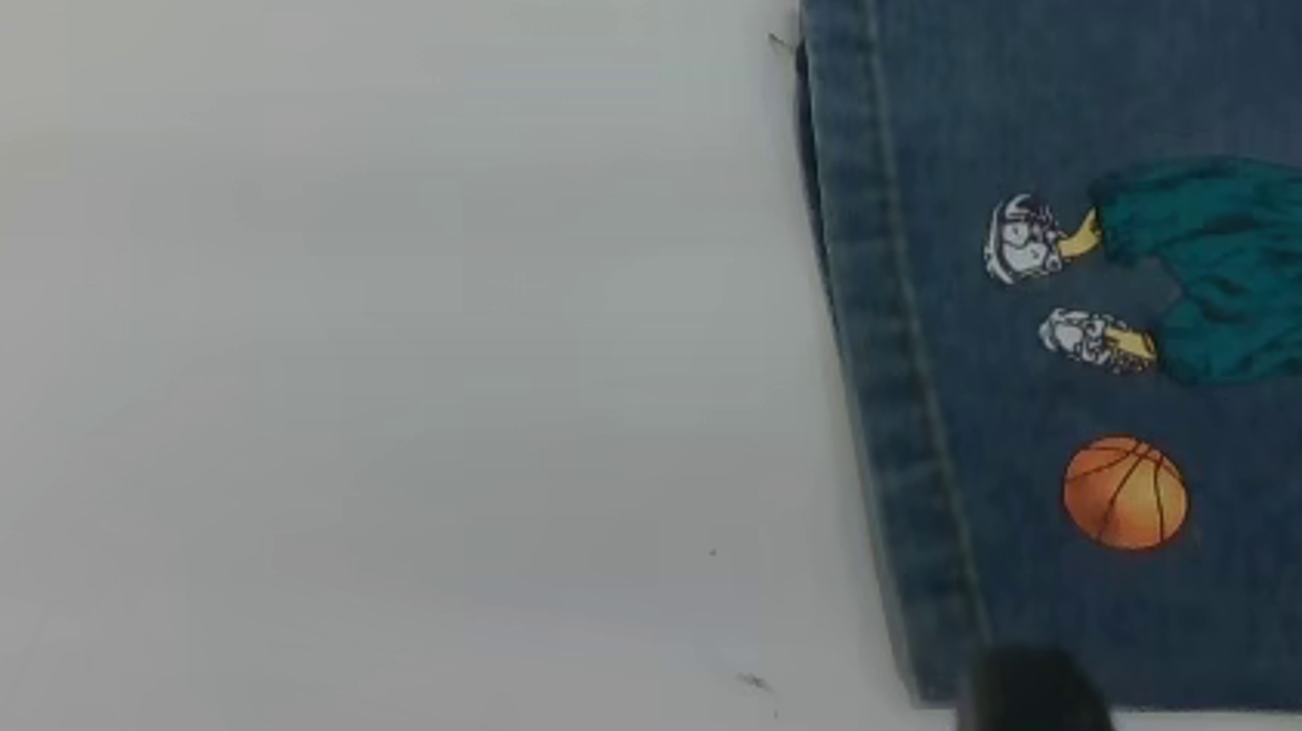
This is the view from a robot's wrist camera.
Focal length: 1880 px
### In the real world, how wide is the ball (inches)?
about 1.1 inches

